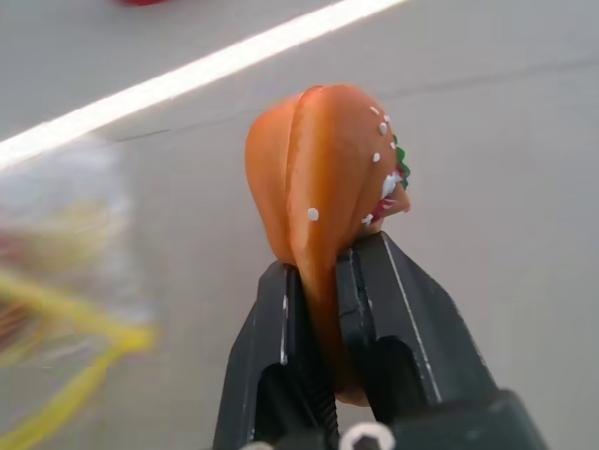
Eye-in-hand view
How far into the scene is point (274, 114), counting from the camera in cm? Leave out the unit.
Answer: 8.2
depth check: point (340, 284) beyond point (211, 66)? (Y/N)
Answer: N.
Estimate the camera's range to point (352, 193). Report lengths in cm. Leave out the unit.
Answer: 7.4
